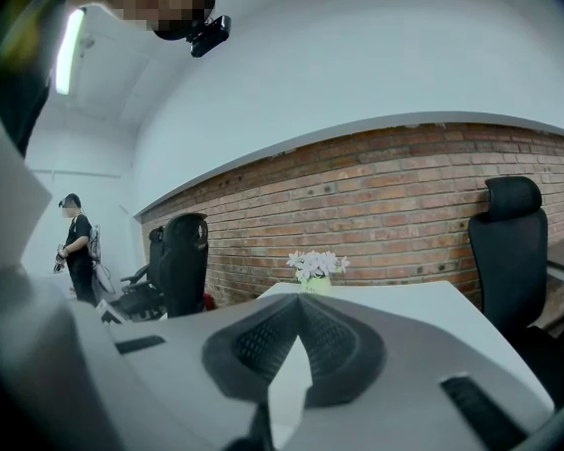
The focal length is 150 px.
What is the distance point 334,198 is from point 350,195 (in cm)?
7.6

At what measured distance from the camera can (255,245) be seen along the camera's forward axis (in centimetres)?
91.3

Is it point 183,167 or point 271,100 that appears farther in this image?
point 183,167

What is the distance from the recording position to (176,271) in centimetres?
61.3

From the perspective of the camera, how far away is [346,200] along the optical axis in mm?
648

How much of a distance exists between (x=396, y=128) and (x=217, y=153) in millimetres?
958

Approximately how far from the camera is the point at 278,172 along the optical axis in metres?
0.801

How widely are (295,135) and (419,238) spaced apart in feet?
2.325

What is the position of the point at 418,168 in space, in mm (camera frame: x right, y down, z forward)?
(588, -245, 480)

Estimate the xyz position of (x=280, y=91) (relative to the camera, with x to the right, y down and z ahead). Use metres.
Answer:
(-0.022, -0.674, 0.601)

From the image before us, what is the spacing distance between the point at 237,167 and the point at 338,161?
0.637 meters

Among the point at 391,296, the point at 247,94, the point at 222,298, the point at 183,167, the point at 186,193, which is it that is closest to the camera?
the point at 391,296

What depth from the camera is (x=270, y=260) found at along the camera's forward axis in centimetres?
87.0

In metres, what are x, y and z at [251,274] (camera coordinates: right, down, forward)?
(-0.198, 0.314, 0.948)

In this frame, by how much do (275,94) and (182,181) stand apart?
87.6cm

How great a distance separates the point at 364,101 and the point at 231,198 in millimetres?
911

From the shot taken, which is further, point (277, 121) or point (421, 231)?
point (277, 121)

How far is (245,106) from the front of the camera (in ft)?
2.306

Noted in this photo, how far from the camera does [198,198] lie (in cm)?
117.2

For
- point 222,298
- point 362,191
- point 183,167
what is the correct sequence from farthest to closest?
1. point 222,298
2. point 183,167
3. point 362,191

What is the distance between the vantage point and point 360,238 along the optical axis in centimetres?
63.2

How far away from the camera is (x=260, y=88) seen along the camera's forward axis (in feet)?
2.136

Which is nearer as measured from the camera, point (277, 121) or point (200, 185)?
point (277, 121)
